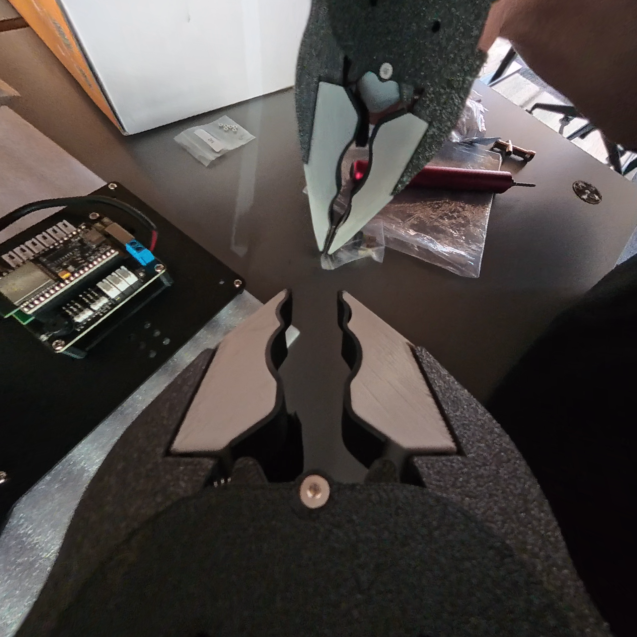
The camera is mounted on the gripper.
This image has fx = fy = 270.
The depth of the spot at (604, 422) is 13.7 centimeters.
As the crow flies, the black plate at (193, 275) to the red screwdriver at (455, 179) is 25.3 centimeters.
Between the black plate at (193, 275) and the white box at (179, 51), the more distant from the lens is the white box.
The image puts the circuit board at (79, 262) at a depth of 14.0 centimeters.
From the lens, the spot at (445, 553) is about 4.4 centimeters away.
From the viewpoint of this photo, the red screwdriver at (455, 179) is 25.8 centimeters away.
